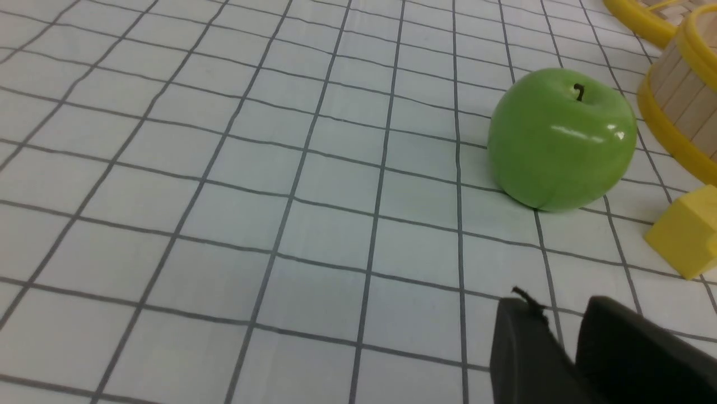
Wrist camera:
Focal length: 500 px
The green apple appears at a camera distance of 10.2 inches.
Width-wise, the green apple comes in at 3.0 inches.
